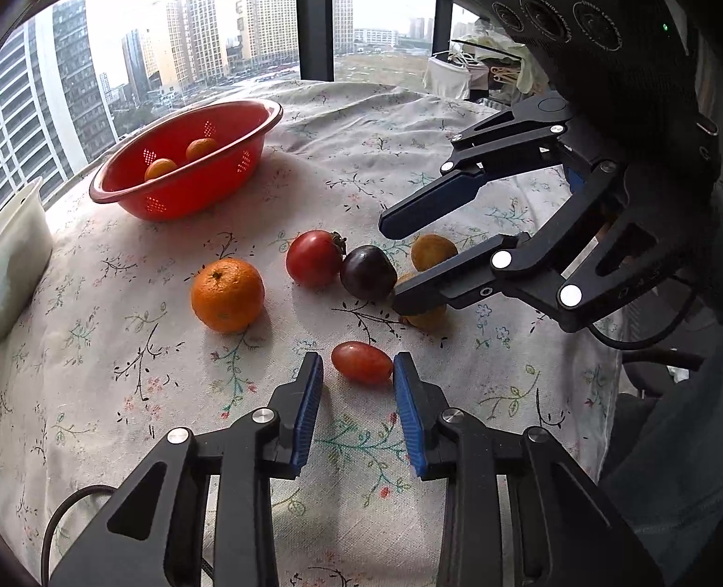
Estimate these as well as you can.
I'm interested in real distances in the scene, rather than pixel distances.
What's the spatial distance between point (321, 494) and point (446, 68)? -> 185.5 centimetres
From point (249, 261), how far is point (243, 391)? -> They're about 9.6 centimetres apart.
What is the distance between the camera and point (243, 391)? -> Estimated at 14.0 centimetres.
